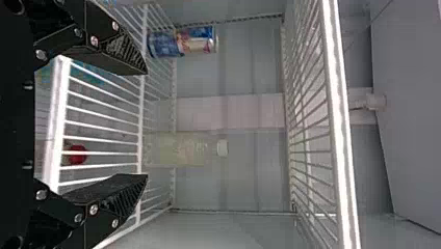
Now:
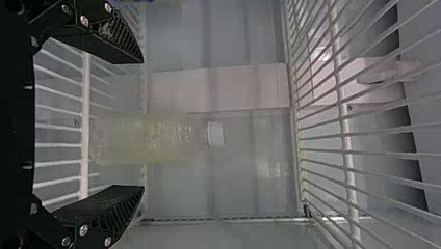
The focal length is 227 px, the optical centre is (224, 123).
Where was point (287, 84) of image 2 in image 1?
[283, 109]
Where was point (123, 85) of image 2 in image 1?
[159, 108]
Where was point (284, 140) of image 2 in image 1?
[280, 152]
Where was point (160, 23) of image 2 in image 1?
[187, 61]
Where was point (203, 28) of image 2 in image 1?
[219, 65]
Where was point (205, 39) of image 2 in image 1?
[220, 73]
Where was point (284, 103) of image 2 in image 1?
[280, 123]
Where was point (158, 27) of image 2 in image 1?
[185, 64]
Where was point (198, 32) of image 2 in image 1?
[215, 68]
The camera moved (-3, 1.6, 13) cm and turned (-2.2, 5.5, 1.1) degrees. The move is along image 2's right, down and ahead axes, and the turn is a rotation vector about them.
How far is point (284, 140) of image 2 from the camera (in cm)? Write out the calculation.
Same point in image 1: (280, 152)
Lens distortion: small
With the camera's turn undone = (280, 152) rotated by (2.2, -5.5, -1.1) degrees = (258, 142)
Shift in x = 258 - 284 = -26 px
Pixels from centre = 258 - 224 = 34 px
Depth = (focal length · move right - pixels from centre · move ahead) / shift = (227 · (-3) - 34 · 13) / (-26) = (-681 - 442) / (-26) = -1123 / (-26) = 43.2 cm
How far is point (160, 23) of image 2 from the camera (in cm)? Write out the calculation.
Same point in image 1: (187, 61)
Lens distortion: small
With the camera's turn undone = (187, 61) rotated by (2.2, -5.5, -1.1) degrees = (162, 51)
Shift in y = 51 - 23 = 28 px
Pixels from centre = 51 - 123 = -72 px
Depth = (focal length · move down - pixels from centre · move ahead) / shift = (227 · 1.6 - (-72) · 13) / 28 = (363.2 - (-936)) / 28 = 1299.2 / 28 = 46.4 cm
